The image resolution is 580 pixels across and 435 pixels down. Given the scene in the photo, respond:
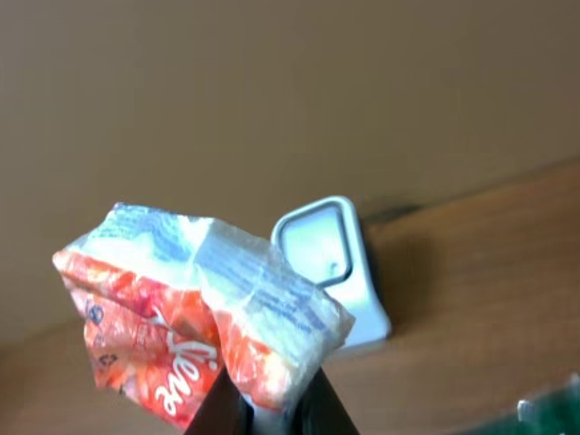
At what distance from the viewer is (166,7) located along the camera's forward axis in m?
0.363

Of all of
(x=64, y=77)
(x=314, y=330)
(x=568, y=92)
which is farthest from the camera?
(x=64, y=77)

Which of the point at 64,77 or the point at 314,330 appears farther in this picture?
the point at 64,77

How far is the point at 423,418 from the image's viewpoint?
1.049 feet

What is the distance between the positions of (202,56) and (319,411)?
377 mm

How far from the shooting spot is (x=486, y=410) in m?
0.302

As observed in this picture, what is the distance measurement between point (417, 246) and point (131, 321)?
377 millimetres

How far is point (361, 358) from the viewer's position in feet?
1.257

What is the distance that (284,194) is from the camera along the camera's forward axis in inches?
19.26

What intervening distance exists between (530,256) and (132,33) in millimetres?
396

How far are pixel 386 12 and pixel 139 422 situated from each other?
481 mm

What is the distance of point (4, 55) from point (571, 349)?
54.3 cm

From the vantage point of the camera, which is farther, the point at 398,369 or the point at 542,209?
the point at 542,209

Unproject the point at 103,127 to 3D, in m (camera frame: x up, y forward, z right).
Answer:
(0.096, 0.452, -0.199)

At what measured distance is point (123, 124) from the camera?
44.7cm

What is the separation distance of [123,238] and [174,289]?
2.3 cm

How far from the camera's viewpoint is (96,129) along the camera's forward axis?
455 millimetres

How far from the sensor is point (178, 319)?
0.093m

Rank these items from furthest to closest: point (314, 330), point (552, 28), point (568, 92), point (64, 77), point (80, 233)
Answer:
point (80, 233) > point (64, 77) > point (568, 92) > point (552, 28) > point (314, 330)

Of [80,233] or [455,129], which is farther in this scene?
[80,233]

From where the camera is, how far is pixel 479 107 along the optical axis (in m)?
0.395

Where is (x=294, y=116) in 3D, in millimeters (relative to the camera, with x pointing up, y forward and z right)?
(98, 422, 4)

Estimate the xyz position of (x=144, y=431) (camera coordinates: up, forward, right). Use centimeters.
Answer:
(-23.3, 45.9, -15.8)
